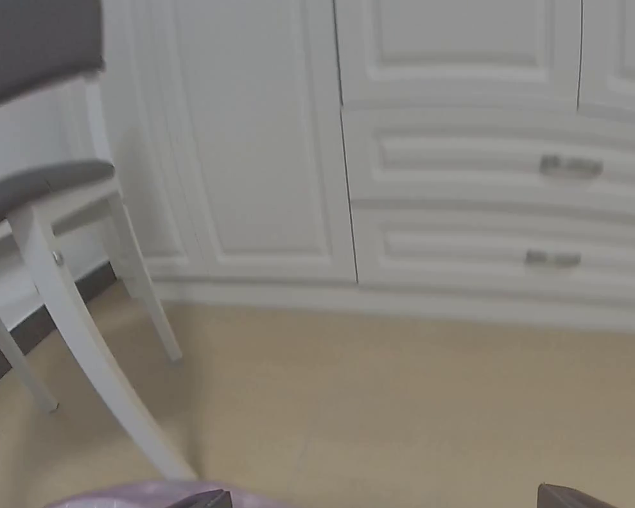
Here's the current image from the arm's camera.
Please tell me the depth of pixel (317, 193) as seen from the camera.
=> 26.6 in.
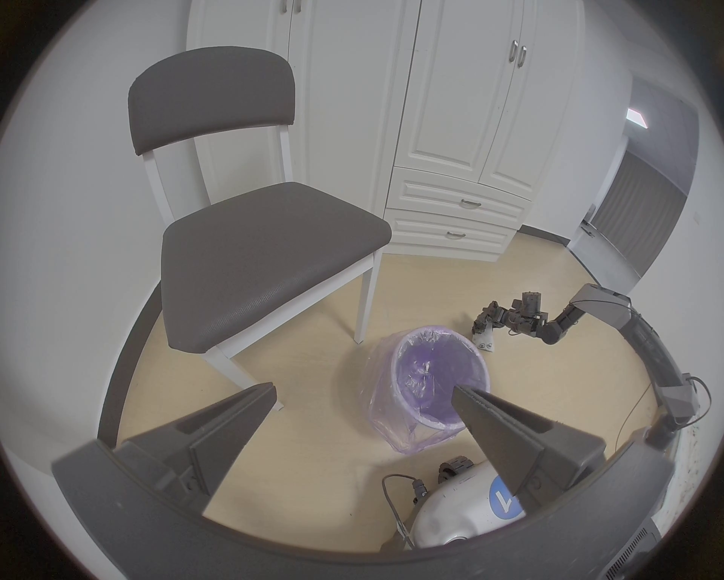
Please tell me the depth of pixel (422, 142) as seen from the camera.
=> 24.0 in.
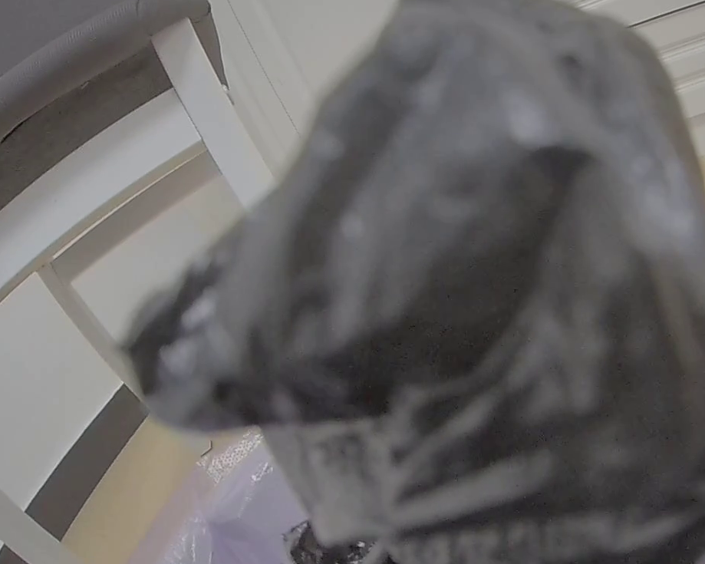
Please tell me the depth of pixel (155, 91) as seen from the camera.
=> 8.8 in.
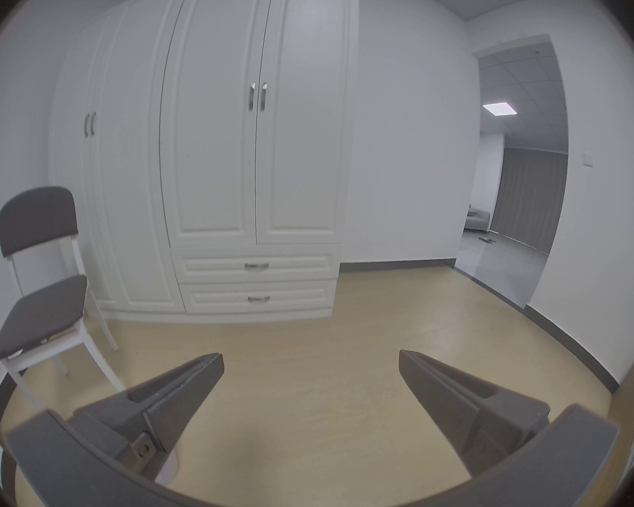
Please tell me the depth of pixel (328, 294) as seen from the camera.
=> 39.6 in.
